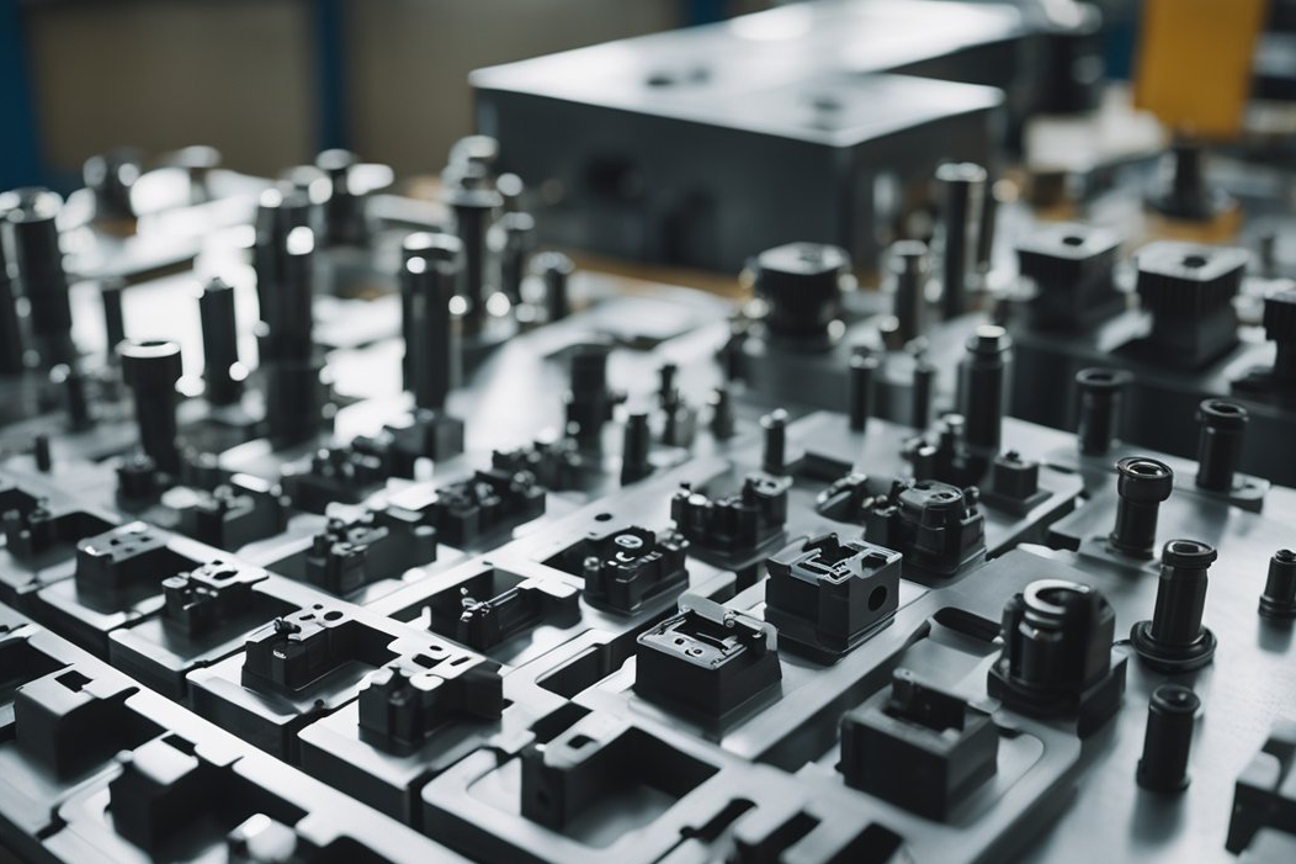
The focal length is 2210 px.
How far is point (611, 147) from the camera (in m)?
1.343
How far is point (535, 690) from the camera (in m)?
0.770
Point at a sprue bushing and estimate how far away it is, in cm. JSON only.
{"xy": [1178, 610], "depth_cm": 78.3}
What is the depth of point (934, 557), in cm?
84.2
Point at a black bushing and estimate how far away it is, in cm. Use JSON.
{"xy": [1058, 656], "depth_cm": 74.1}
